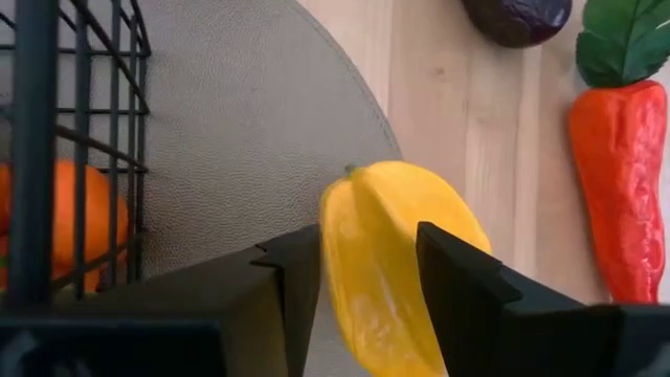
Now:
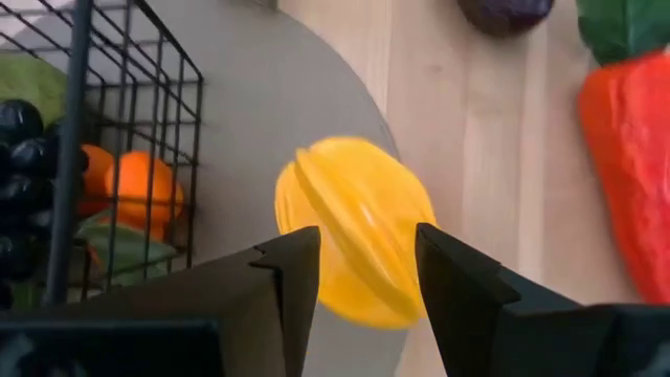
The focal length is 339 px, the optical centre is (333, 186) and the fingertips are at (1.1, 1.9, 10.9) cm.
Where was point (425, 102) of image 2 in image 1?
[428, 106]
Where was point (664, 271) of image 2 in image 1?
[641, 283]
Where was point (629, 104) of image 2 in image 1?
[624, 129]
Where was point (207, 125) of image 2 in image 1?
[156, 117]
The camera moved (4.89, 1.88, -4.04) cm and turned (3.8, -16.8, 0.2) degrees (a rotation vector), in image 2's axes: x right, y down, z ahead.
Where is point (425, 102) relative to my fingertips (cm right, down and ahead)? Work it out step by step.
Same point in image 1: (428, 106)
Lens distortion: small
Corrected for the turn = (428, 106) rotated by (-3.8, 16.8, -0.2) degrees = (546, 120)
Shift in x = 546 - 425 = 121 px
Pixels from centre = 546 - 333 = 213 px
Depth = (focal length · move right - pixels from centre · move ahead) / shift = (339 · 4.89 - 213 · (-4.04)) / 121 = (1657.71 - (-860.52)) / 121 = 2518.23 / 121 = 20.8 cm
Right of the camera = (x - centre x) · depth / focal length = (425 - 333) · 20.8 / 339 = 5.6 cm
Down from the camera = (y - centre y) · depth / focal length = (102 - 186) · 20.8 / 339 = -5.2 cm
Offset = (right, down, depth) - fingertips = (5.6, -5.2, 20.8) - (1.1, 1.9, 10.9) = (4.5, -7.1, 9.9) cm
Between the fingers? no
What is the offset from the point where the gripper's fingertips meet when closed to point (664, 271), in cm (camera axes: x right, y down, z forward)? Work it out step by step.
Same point in image 1: (641, 283)
Lens distortion: small
Corrected for the turn = (641, 283) rotated by (-3.8, 16.8, -0.2) degrees = (915, 356)
Shift in x = 915 - 664 = 251 px
Pixels from centre = 915 - 333 = 582 px
Depth = (focal length · move right - pixels from centre · move ahead) / shift = (339 · 4.89 - 582 · (-4.04)) / 251 = (1657.71 - (-2351.28)) / 251 = 4008.99 / 251 = 16.0 cm
Right of the camera ≈ 15.8 cm
Down from the camera ≈ 4.1 cm
Offset = (right, down, depth) - fingertips = (15.8, 4.1, 16.0) - (1.1, 1.9, 10.9) = (14.7, 2.2, 5.1) cm
Between the fingers? no
